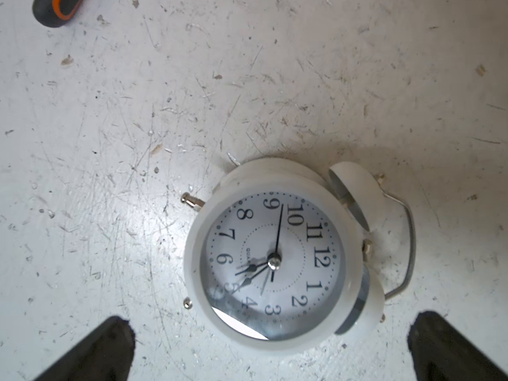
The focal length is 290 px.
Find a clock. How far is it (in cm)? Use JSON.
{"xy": [283, 286], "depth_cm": 13.9}
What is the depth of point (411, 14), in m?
0.163
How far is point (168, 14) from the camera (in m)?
0.172
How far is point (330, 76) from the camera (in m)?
0.167
